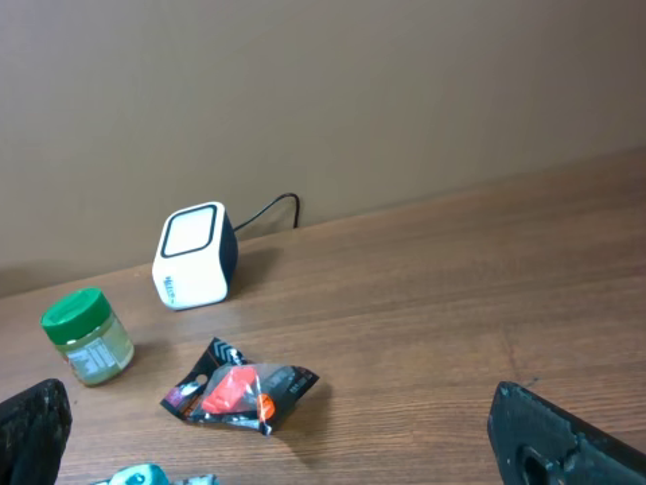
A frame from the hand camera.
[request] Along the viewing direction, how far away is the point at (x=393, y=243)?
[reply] Depth: 53.1 cm.
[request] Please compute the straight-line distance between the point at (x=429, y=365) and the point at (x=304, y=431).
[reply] Straight line: 10.9 cm.
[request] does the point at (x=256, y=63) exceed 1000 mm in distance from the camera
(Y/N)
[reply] N
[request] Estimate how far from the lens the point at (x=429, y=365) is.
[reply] About 34.9 cm from the camera.
